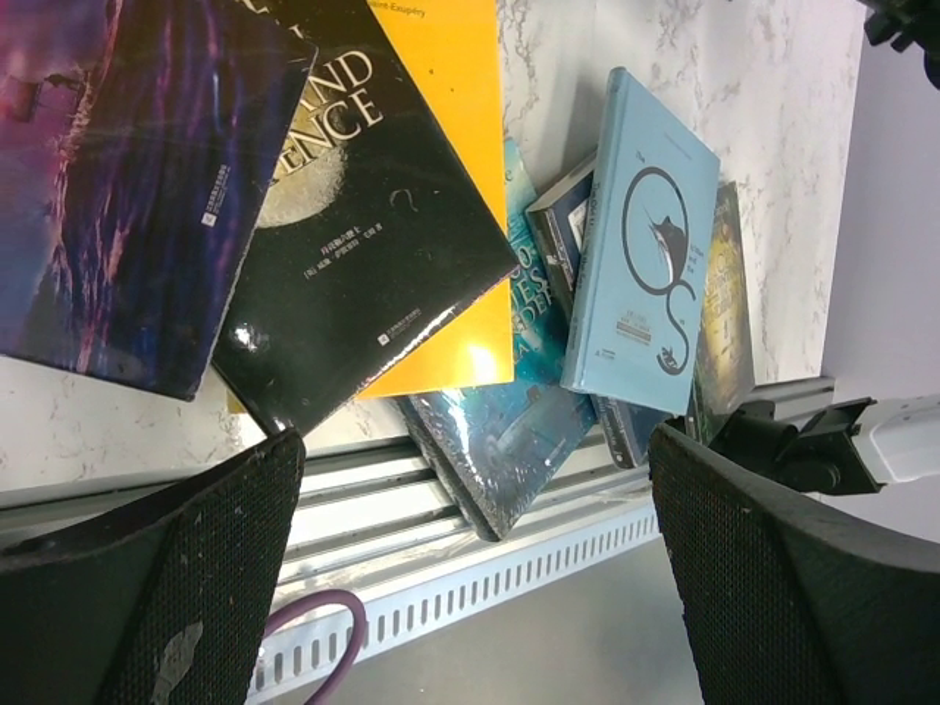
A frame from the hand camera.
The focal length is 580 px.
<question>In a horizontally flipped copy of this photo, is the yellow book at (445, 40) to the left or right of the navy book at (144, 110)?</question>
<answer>left</answer>
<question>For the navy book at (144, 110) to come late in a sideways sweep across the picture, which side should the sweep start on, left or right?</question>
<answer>right</answer>
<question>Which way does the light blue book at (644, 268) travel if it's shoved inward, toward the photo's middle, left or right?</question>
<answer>left</answer>
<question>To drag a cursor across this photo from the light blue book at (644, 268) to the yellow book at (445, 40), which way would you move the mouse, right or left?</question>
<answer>left</answer>
